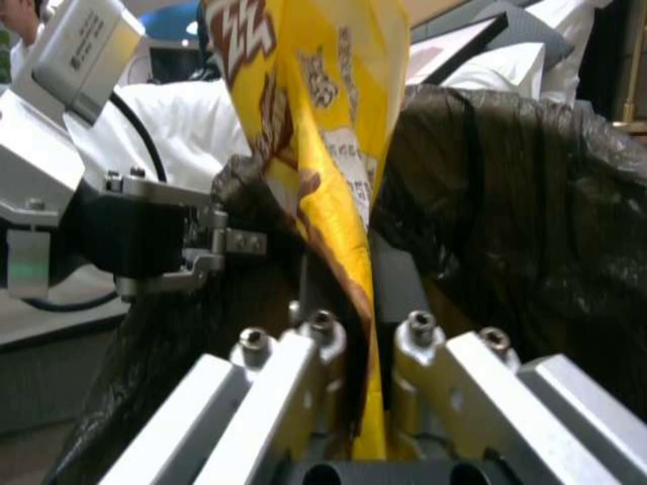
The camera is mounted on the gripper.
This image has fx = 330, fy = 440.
<question>Tell me the distance from the viewpoint to the spot at pixel column 96, row 281. Give it in cm. Number only.</question>
<answer>55.9</answer>
<question>What's the z-distance of the spot at pixel column 482, row 58 from the camera in cm? Number only.</question>
<answer>88.1</answer>
<question>How much farther from the camera is the spot at pixel column 590, row 55 than the spot at pixel column 89, row 322 in cm? Number only.</question>
<answer>49.8</answer>
<question>I'd like the distance from the camera to the spot at pixel column 152, row 107. Give it in cm. Number only.</question>
<answer>57.2</answer>
<question>For this photo, is the spot at pixel column 596, row 71 or the spot at pixel column 160, row 124 closer to the camera?</question>
<answer>spot at pixel column 160, row 124</answer>
